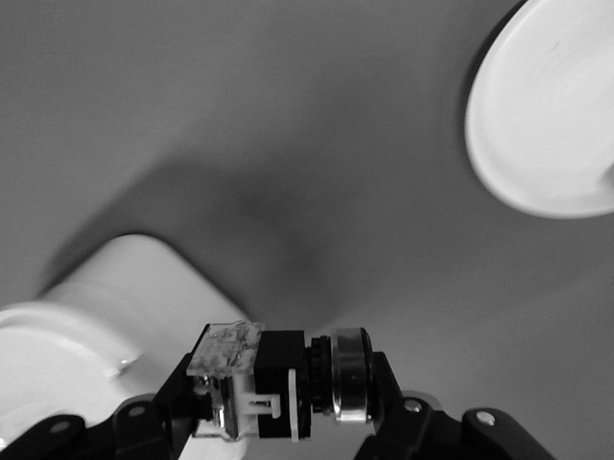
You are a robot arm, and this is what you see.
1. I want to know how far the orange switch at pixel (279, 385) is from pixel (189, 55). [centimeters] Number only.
26.0
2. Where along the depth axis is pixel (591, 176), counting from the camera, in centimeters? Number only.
29.7
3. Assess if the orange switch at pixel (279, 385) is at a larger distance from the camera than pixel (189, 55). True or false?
False.
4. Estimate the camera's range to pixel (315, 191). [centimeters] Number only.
34.1
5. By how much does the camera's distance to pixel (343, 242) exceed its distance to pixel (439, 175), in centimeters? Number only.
5.1
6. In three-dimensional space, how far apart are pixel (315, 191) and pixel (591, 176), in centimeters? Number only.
22.7
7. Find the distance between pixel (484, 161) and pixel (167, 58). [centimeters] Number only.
26.3
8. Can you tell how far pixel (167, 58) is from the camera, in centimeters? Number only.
29.1
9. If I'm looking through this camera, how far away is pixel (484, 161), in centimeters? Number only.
29.4
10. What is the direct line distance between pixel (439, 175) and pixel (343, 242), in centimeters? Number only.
11.0
